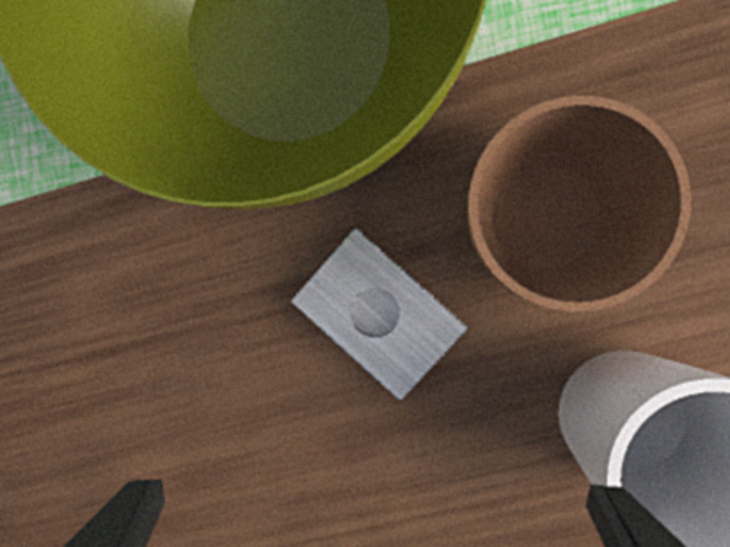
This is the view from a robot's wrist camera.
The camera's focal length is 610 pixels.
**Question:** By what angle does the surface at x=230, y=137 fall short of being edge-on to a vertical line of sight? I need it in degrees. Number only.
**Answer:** 45

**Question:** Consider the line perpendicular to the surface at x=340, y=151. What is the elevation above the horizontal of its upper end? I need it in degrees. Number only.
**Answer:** 39

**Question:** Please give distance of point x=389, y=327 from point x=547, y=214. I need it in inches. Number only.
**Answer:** 3.2

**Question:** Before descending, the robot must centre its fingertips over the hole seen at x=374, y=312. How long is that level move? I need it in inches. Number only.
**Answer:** 1.1

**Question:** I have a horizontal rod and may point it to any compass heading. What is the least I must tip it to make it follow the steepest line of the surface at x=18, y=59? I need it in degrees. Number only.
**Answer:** 88

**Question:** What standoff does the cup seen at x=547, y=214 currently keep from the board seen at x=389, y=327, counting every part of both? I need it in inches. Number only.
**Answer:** 1.0

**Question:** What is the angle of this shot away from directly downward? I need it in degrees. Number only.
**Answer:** 6

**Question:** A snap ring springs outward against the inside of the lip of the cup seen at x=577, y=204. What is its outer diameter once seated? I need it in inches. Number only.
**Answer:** 2.5

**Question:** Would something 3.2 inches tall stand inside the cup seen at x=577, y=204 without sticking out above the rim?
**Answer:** No

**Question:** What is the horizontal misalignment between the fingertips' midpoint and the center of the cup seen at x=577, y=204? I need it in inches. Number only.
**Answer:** 3.4

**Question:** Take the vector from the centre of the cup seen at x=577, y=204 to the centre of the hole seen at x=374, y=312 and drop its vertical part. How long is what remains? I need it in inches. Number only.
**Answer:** 3.2

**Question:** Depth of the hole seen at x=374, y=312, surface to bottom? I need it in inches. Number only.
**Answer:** 0.3

